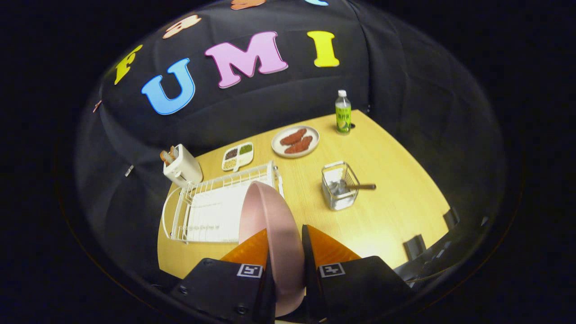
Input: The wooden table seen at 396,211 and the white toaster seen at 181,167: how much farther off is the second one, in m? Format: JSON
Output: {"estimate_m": 0.170}
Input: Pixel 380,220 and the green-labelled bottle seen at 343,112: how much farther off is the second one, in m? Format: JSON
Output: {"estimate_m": 0.187}
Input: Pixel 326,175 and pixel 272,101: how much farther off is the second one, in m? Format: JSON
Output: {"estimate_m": 0.295}
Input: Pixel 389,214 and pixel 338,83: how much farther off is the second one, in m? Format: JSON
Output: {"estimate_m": 0.389}
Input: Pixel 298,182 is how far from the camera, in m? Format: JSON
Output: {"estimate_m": 0.467}
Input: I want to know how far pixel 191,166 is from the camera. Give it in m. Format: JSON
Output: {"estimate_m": 0.520}
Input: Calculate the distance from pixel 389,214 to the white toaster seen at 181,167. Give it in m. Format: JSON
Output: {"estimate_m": 0.740}
